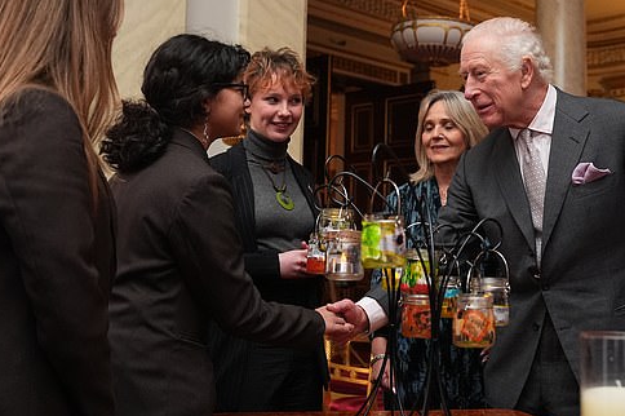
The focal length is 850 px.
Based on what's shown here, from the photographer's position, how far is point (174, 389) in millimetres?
1688

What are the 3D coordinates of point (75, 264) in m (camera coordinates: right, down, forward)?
(-0.34, 0.08, 1.21)

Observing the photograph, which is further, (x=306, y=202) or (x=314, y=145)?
(x=314, y=145)

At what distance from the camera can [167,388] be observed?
1685 millimetres

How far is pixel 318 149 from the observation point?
26.4 feet

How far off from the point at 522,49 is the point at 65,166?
1.38 metres

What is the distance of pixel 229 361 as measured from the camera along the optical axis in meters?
2.45

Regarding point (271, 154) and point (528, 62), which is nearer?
point (528, 62)

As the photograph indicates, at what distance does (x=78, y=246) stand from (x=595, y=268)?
1.35 meters

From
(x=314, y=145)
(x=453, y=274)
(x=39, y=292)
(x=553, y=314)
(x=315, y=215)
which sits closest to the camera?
(x=39, y=292)

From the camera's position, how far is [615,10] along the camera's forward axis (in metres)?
10.8

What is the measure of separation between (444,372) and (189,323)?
114 centimetres

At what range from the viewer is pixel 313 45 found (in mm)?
10087

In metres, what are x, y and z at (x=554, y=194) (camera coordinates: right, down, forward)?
(0.60, -0.03, 2.11)

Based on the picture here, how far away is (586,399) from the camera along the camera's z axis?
0.84 metres

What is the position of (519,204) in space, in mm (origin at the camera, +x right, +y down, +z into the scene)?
(530, -8, 2161)

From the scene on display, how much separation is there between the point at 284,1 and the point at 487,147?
134 centimetres

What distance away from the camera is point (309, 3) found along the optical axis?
924 cm

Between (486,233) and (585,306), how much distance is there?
33 cm

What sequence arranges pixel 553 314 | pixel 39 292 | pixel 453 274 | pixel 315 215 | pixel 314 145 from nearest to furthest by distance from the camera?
pixel 39 292 < pixel 453 274 < pixel 553 314 < pixel 315 215 < pixel 314 145

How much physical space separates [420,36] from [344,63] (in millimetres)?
2931

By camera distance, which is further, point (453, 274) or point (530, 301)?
point (530, 301)

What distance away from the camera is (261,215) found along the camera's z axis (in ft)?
8.63
